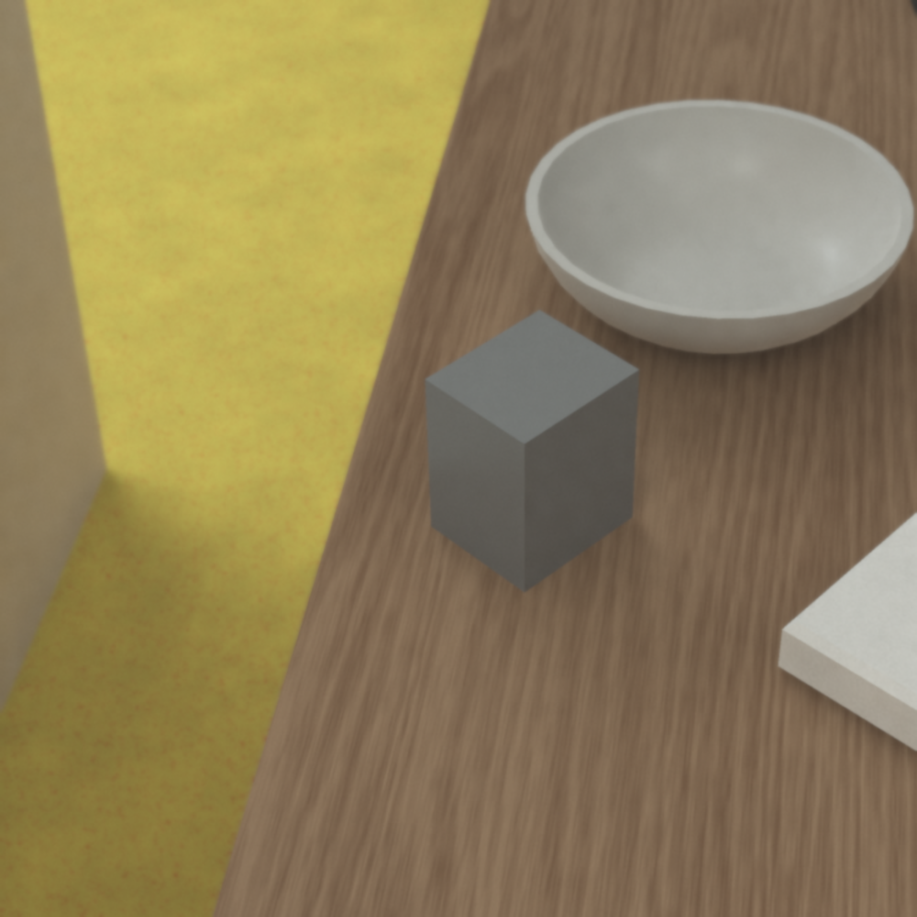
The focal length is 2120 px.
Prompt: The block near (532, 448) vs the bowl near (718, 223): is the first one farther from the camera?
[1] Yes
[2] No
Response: 2

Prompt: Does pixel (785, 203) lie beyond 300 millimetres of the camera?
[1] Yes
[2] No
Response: 1

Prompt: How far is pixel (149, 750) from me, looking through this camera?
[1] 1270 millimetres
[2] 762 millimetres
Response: 1

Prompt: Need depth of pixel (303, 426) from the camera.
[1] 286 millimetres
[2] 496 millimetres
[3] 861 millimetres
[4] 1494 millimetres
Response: 4

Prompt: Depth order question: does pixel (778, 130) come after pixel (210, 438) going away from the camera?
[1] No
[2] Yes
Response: 1

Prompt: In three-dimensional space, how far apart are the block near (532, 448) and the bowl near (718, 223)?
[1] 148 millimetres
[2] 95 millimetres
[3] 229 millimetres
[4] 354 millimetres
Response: 1

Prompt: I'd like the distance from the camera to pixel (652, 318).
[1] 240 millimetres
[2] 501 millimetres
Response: 2

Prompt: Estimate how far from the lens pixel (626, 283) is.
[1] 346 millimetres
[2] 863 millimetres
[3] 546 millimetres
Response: 3

